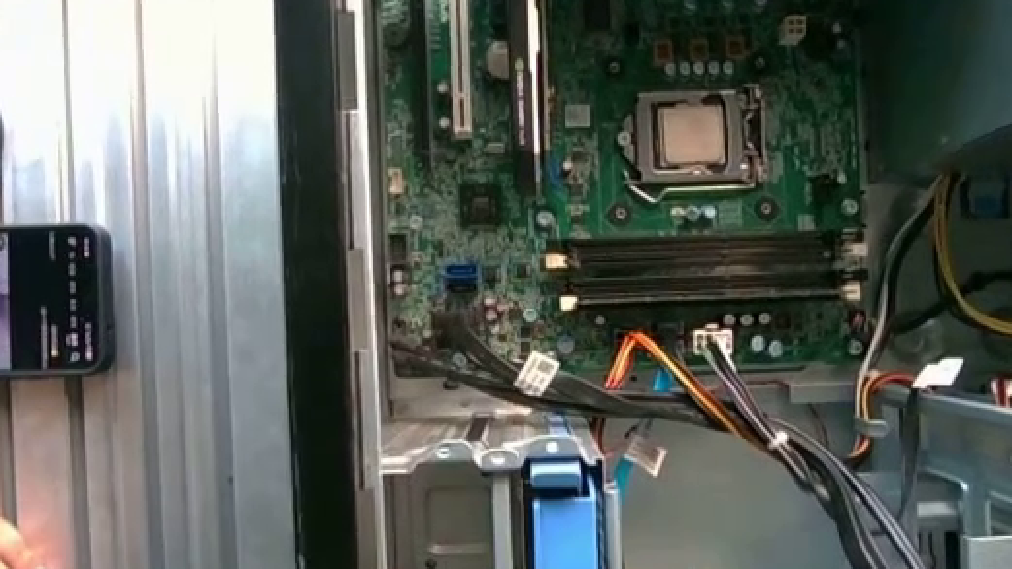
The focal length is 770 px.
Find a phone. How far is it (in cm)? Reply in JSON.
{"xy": [4, 300], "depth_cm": 39.7}
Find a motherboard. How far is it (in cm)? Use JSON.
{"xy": [620, 144], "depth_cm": 39.2}
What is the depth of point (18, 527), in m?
0.409
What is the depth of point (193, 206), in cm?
40.8
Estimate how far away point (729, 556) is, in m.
0.412
